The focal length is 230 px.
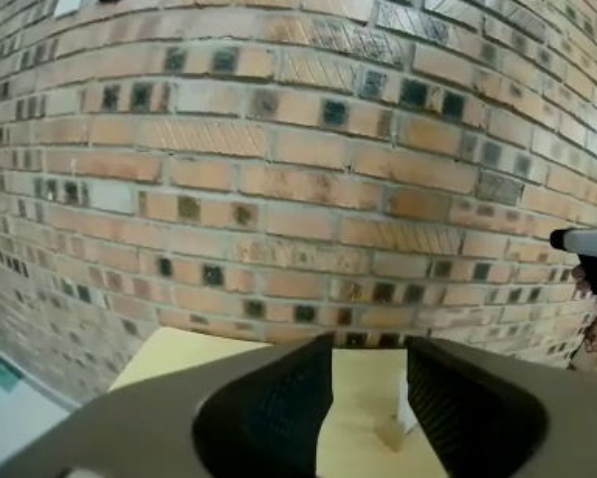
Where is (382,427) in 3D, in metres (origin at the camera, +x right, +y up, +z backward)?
(0.111, -0.298, -0.294)

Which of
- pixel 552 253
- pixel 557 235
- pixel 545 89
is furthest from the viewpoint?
pixel 552 253

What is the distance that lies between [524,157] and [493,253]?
21.6 centimetres

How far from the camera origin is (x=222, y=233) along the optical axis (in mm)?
419

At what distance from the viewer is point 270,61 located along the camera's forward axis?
0.317 meters

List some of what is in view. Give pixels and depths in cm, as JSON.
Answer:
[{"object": "card", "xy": [403, 413], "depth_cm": 30.6}]

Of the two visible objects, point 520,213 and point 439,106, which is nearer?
point 439,106

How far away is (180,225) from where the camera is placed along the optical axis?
42.3 cm

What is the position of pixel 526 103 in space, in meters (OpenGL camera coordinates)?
(0.418, 0.269, -0.267)

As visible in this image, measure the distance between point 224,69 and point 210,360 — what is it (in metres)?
0.500

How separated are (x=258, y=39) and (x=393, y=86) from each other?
22.7 centimetres

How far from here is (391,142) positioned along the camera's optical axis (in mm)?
336

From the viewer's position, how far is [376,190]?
36.5 cm

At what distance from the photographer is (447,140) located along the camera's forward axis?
321 millimetres

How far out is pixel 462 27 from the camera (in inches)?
9.68

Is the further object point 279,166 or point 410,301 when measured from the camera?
point 410,301

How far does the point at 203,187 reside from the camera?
0.396 m

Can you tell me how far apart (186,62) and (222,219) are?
0.879ft
